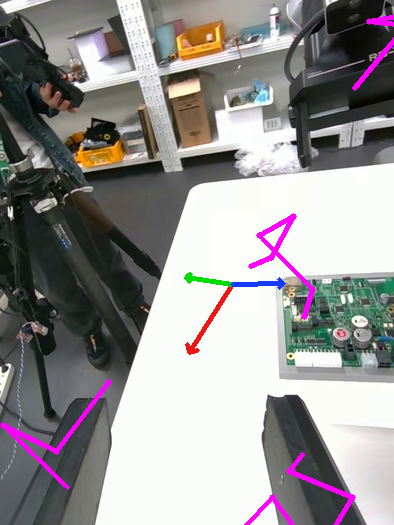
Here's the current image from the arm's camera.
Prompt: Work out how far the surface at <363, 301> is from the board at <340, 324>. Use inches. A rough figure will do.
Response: 2

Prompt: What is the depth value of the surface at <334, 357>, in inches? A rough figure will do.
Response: 15

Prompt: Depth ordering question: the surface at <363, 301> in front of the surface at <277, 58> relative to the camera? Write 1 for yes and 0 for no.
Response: 1

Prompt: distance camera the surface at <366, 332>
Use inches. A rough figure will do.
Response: 15

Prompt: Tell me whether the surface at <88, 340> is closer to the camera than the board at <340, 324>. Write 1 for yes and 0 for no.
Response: 0

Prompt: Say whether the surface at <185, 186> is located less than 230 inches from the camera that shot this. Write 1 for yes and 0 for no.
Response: 1

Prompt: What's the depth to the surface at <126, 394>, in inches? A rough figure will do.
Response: 22

